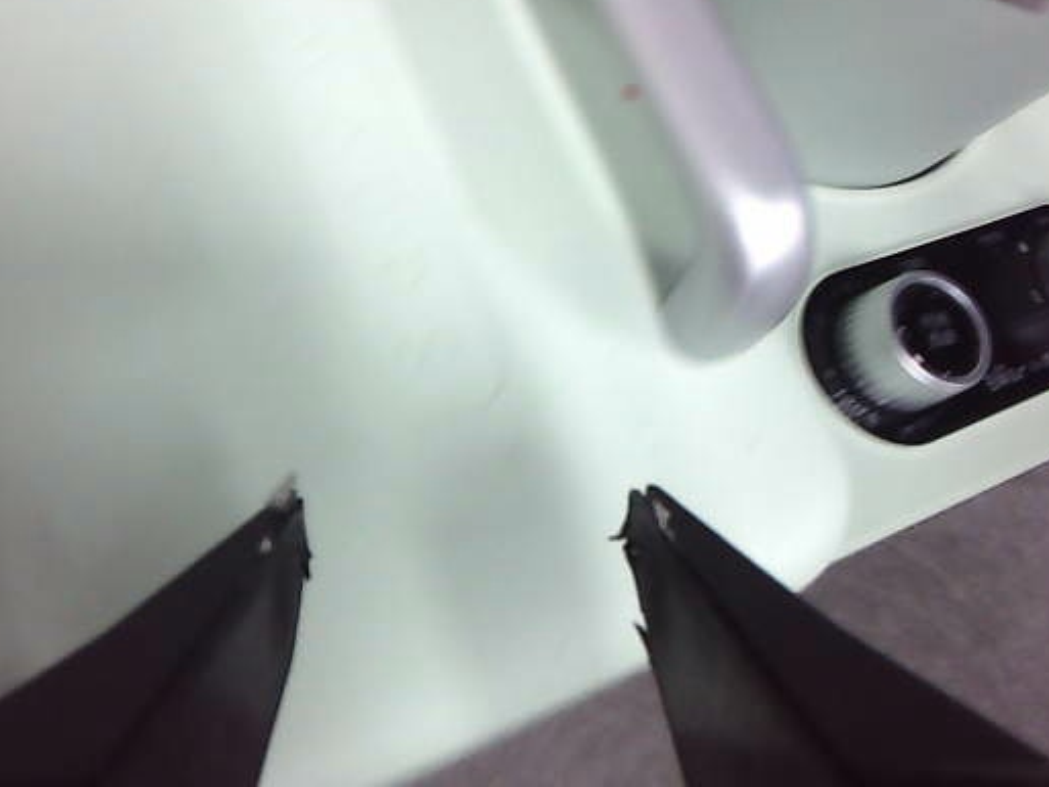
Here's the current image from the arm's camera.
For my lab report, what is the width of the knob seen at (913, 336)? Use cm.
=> 4 cm.
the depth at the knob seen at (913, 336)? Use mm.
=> 238 mm.
